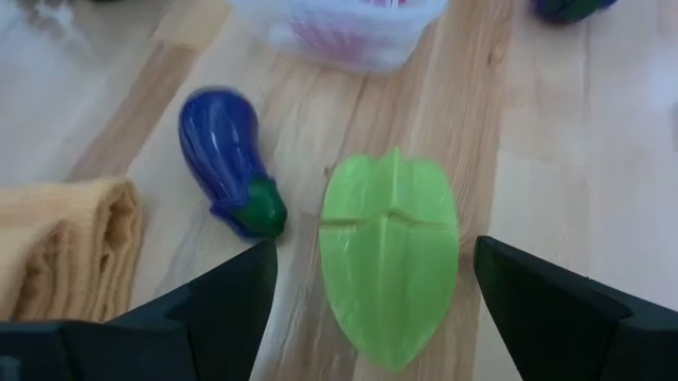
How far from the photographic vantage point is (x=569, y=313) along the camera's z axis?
0.07 metres

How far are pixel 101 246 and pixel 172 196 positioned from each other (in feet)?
0.12

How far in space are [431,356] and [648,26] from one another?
0.791 feet

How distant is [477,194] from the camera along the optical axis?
16.3 centimetres

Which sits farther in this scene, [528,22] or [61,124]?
[528,22]

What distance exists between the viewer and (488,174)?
0.549ft

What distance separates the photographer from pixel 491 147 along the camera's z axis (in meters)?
0.17

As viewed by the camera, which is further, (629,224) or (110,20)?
(110,20)

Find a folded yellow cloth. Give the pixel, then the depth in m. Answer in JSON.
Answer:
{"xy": [64, 243], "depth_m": 0.125}

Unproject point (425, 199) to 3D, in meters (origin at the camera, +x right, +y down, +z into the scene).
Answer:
(0.030, 0.002, 0.123)

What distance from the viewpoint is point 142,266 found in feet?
0.49

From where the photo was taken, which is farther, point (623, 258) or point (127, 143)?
point (127, 143)

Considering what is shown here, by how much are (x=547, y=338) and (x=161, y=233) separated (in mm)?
152

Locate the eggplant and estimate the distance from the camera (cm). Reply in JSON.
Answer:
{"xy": [228, 159], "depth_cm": 14.1}

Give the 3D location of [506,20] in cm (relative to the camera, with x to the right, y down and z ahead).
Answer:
(10.4, -11.0, 21.5)

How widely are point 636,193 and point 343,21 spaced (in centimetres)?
15.9

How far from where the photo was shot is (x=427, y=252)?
0.11 metres

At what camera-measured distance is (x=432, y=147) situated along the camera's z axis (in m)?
0.17

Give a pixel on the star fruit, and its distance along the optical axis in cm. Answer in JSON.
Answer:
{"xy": [389, 254], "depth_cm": 10.9}

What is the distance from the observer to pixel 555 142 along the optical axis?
0.574 feet
